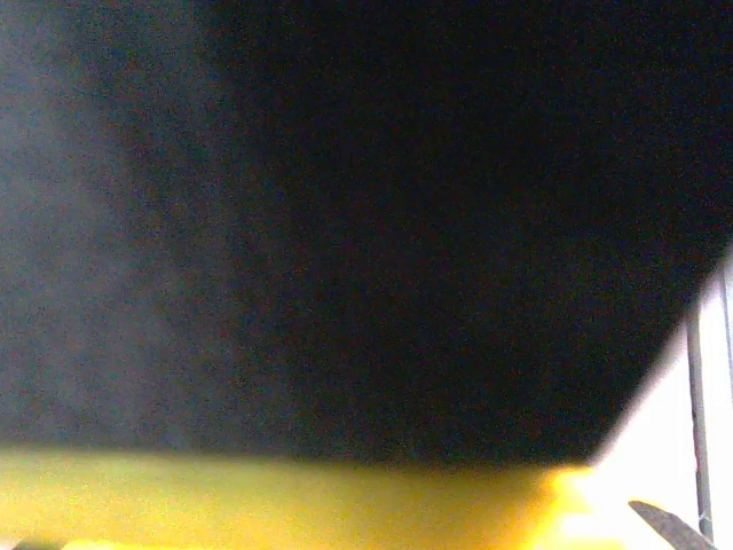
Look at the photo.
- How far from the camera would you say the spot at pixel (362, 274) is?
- The estimated depth of the spot at pixel (362, 274) from the camera is 3.5 centimeters.
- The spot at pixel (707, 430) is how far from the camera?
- From the viewpoint of this photo, the spot at pixel (707, 430) is 21.5 centimeters away.
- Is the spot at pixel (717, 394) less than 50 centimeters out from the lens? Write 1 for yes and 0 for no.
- 1
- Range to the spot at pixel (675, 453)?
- The scene depth at the spot at pixel (675, 453) is 21.4 centimeters.
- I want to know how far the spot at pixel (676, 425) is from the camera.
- Relative to the camera, the spot at pixel (676, 425) sits at a depth of 21.7 centimeters.
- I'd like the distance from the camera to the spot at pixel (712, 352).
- From the viewpoint of this photo, the spot at pixel (712, 352) is 22.4 centimeters away.
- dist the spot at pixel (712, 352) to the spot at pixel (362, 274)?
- The spot at pixel (362, 274) lies at a distance from the spot at pixel (712, 352) of about 26.2 centimeters.
